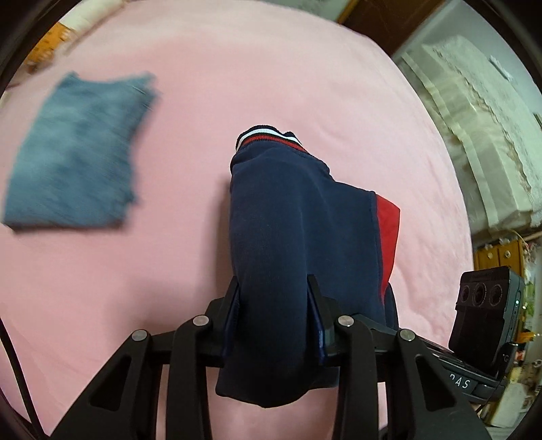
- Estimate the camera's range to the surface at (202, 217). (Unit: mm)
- 257 mm
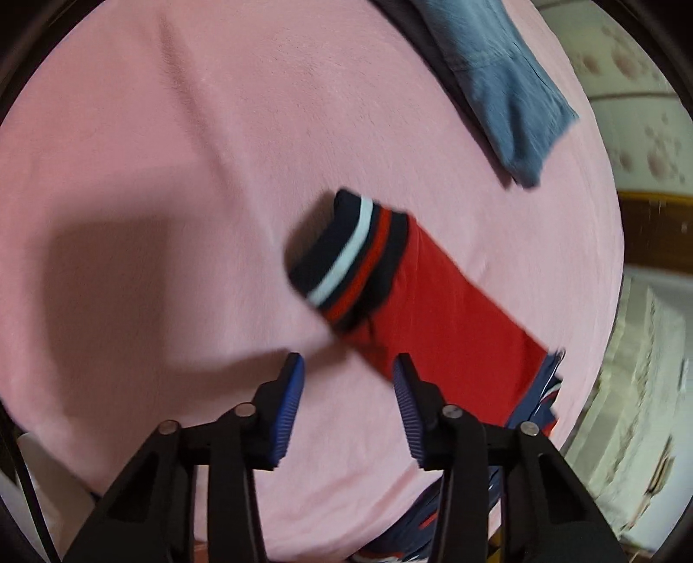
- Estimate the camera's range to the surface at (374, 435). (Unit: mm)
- 141 mm
